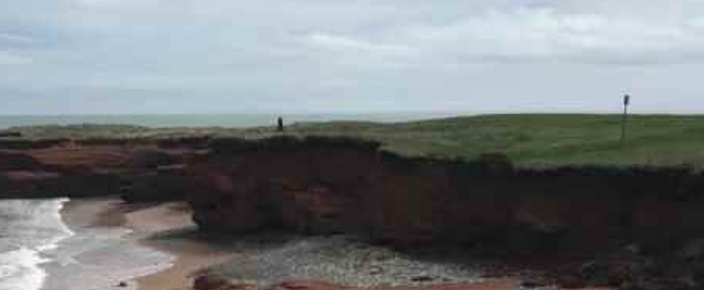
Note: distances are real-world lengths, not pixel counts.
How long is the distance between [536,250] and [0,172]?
32972 millimetres

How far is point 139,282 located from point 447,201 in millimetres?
7991

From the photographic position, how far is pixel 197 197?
31.7m

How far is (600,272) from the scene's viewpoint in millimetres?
19262

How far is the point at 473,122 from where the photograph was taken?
39.7 meters

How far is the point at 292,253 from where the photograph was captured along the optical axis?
2476cm

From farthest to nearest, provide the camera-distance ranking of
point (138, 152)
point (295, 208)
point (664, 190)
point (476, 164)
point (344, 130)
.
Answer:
point (138, 152) → point (344, 130) → point (295, 208) → point (476, 164) → point (664, 190)

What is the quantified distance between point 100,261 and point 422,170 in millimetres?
9305

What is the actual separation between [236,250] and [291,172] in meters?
3.62

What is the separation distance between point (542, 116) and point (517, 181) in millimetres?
17050

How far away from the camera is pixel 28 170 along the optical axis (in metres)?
47.2

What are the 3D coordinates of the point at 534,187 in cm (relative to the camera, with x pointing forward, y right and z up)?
(2283, 430, -101)

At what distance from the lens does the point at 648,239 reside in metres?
20.4

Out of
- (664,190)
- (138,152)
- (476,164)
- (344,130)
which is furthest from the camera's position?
(138,152)

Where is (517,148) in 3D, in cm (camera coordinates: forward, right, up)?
(2580, 440, -11)

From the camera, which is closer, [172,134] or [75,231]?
[75,231]

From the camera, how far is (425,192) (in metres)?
25.1

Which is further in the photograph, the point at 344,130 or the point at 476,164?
the point at 344,130

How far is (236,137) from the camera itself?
32.4 metres

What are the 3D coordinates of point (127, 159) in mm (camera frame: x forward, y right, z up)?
(47726, -11438, -755)

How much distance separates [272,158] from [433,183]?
744 centimetres

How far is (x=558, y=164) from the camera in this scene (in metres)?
22.4
